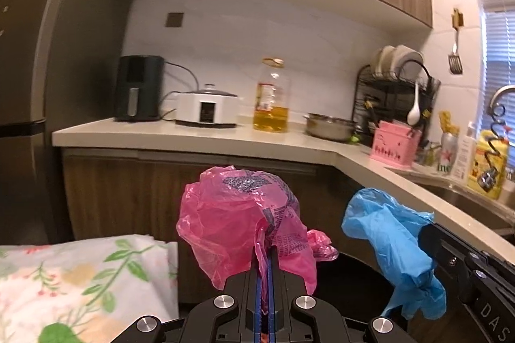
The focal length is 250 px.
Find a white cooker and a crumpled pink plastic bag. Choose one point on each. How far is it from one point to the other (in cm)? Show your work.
White cooker: at (207, 106), depth ≈ 89.3 cm
Crumpled pink plastic bag: at (244, 224), depth ≈ 13.0 cm
Gap in the image plane ≈ 41.1 cm
Depth gap = 89.3 - 13.0 = 76.3 cm
Total distance = √(gap in the image plane² + depth gap²) = √(41.1² + 76.3²) = 86.7 cm
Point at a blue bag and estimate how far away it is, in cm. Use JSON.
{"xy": [394, 244], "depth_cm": 14.3}
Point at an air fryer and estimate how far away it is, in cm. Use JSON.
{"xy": [138, 88], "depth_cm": 86.9}
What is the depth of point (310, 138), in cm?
104.7
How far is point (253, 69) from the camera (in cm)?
115.9
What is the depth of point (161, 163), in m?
0.721
